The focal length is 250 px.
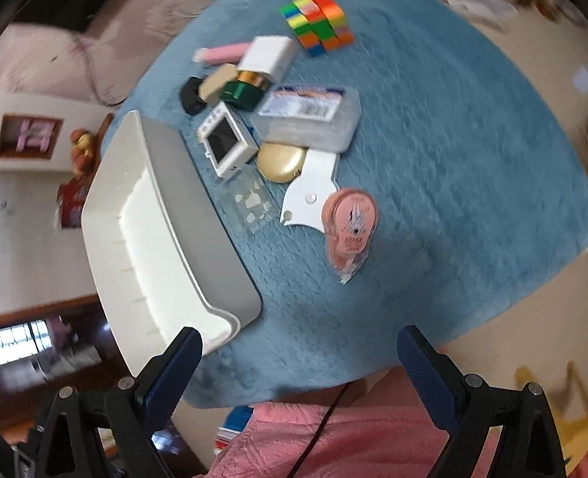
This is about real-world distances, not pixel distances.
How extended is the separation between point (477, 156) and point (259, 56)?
9.96 inches

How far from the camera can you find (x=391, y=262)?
0.693 ft

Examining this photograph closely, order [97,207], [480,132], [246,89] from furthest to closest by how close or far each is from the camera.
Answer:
[97,207], [246,89], [480,132]

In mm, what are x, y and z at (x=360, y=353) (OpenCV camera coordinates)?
(66, 114, 223)

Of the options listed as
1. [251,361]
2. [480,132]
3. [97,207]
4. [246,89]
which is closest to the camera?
[480,132]

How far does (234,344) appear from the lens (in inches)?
11.47

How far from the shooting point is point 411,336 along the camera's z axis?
0.090 metres

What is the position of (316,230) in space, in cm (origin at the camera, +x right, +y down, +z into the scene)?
(2.2, -0.8, 24.0)

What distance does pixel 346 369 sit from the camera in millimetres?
229

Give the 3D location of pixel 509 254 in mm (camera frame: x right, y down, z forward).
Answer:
(192, 9, 161)

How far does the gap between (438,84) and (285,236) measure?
0.745 ft

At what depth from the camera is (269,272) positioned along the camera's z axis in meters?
0.266

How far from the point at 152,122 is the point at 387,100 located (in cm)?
28.3

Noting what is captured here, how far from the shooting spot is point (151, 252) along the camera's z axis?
35.7cm

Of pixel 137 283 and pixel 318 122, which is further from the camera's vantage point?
pixel 137 283

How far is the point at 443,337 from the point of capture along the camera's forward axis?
0.616ft

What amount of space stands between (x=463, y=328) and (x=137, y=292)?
18.45 inches

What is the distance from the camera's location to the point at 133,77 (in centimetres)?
88.9

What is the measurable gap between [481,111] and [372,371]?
283 mm

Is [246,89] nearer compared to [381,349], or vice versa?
[381,349]

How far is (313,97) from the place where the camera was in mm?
199

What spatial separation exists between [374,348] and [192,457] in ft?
8.348

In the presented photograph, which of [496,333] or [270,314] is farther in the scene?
[496,333]
